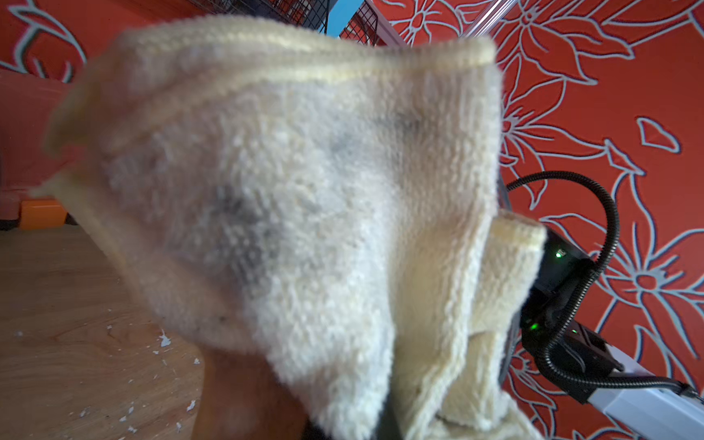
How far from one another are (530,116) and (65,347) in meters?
0.857

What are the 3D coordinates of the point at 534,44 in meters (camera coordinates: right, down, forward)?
(0.426, -0.385, 0.629)

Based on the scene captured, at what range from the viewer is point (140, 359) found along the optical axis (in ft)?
1.006

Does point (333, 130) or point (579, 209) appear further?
point (579, 209)

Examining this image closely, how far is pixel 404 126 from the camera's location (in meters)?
0.060

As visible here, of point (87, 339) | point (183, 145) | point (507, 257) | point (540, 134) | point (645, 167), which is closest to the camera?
point (183, 145)

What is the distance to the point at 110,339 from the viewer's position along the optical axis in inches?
11.75

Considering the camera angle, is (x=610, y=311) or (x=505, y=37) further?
(x=505, y=37)

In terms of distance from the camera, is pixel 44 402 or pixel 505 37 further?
pixel 505 37

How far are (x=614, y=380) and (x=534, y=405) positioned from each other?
450 millimetres

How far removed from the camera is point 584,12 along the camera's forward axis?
1.881ft

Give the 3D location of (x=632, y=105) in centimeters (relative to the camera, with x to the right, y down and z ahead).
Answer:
(54.3, -20.7, 52.2)

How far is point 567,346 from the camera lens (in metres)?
0.303

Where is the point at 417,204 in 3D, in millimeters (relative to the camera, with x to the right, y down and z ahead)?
(15, -3, 64)

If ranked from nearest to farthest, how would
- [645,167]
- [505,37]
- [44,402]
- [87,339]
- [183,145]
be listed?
[183,145], [44,402], [87,339], [645,167], [505,37]

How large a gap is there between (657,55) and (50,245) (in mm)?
987

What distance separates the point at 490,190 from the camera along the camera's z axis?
6.2 centimetres

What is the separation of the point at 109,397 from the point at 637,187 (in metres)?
0.849

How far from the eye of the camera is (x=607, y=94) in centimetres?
54.4

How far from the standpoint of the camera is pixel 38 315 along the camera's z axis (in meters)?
0.272

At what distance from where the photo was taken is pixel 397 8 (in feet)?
1.874

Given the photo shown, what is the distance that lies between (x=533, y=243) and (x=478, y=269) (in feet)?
0.059

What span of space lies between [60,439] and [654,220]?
2.850 ft
